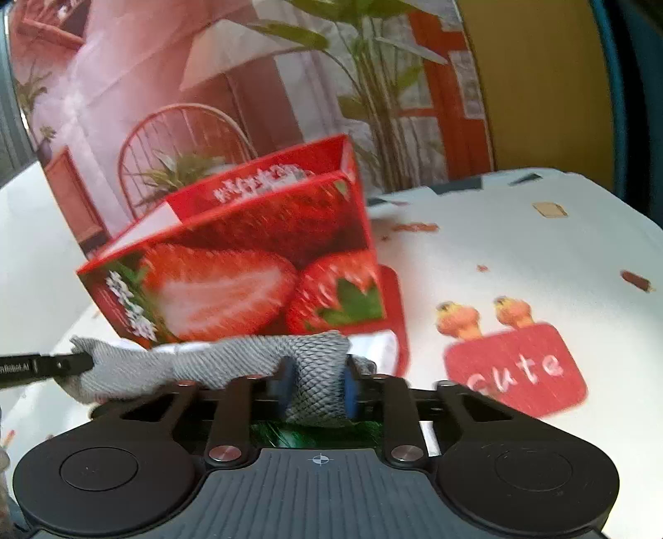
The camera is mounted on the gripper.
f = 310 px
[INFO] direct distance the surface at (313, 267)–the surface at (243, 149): 53.9 cm
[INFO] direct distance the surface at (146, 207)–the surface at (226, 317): 68.5 cm
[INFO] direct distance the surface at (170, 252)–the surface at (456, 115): 62.4 cm
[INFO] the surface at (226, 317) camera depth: 28.0 cm
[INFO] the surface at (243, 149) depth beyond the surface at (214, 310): 37.7 cm
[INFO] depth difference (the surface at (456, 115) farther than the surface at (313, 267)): 30.2 cm
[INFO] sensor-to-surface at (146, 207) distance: 76.8 cm
